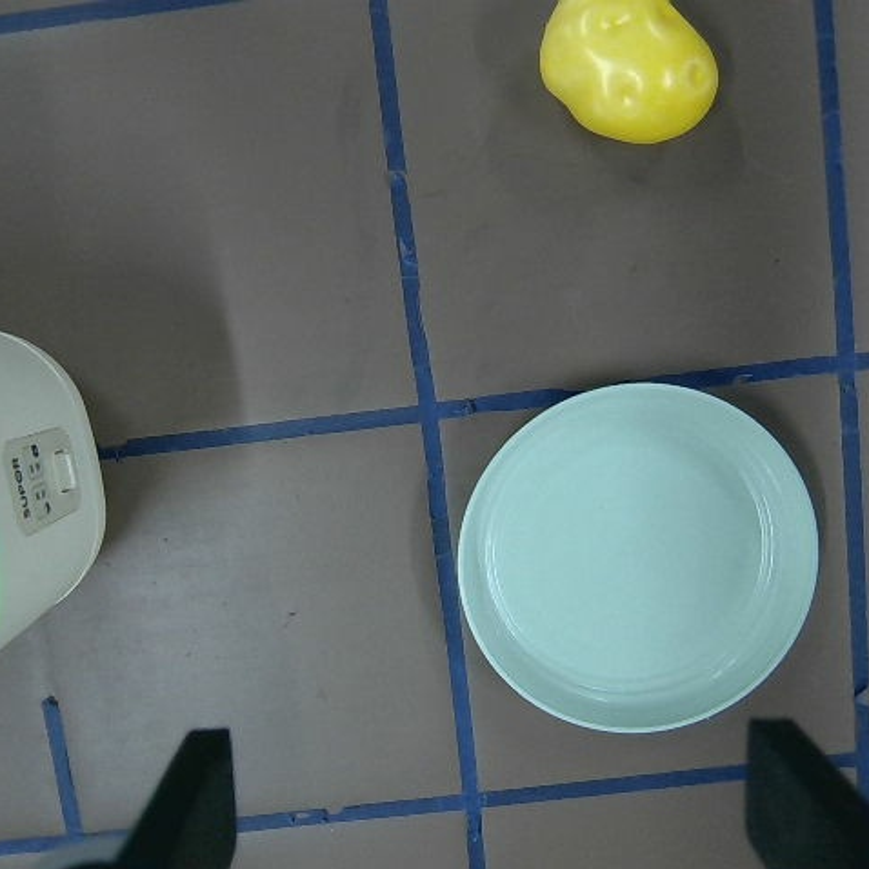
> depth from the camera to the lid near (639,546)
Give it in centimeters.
49.1 cm
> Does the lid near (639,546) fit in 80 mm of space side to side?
no
